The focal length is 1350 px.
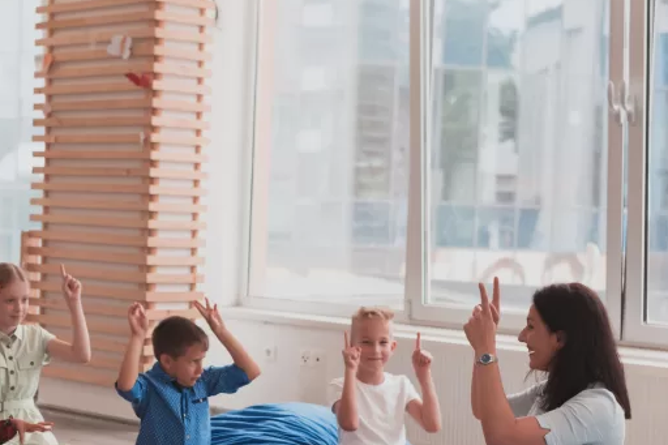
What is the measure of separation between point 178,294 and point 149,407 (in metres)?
2.53

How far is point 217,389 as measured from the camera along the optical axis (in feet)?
14.8

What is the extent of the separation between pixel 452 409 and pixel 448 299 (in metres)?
0.76

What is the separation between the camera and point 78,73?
7358 millimetres

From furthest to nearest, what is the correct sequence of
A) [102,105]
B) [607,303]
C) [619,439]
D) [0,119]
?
[0,119] → [102,105] → [607,303] → [619,439]

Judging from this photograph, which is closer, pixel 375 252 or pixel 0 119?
pixel 375 252

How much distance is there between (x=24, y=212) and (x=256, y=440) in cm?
432

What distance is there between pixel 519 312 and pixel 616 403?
122 inches

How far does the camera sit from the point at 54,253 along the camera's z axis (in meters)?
7.43

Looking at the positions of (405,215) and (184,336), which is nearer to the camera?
(184,336)

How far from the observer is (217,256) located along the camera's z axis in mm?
7453

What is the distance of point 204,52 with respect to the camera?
7.20 metres

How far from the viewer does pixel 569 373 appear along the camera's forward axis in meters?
3.46

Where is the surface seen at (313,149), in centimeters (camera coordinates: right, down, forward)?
(-11, -40, 743)

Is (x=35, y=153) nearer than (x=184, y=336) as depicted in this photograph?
No

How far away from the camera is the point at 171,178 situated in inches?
278

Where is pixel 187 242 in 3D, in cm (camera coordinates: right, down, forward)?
(-78, 10, 711)

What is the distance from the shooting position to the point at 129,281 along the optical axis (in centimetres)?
700

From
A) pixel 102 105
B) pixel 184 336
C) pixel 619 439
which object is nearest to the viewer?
pixel 619 439

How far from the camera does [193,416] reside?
4.59 meters

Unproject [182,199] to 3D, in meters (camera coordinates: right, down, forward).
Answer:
(-0.81, -0.13, 7.15)

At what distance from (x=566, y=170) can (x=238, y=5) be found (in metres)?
2.23

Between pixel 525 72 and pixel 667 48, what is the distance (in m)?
0.73
